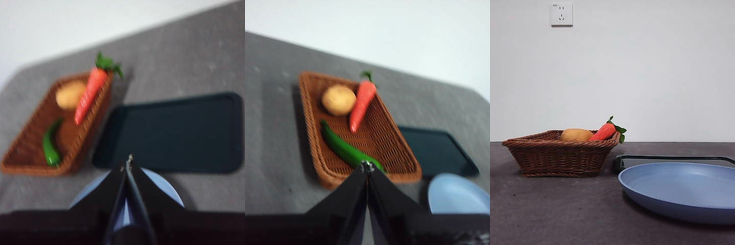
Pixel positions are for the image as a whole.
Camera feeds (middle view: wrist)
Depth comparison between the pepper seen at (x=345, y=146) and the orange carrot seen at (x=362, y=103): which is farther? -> the orange carrot
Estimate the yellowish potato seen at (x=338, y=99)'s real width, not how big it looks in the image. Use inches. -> roughly 2.7 inches
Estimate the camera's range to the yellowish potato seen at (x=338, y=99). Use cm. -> roughly 47.2 centimeters
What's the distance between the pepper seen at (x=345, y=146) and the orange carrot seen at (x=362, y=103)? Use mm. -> roughly 137 millimeters
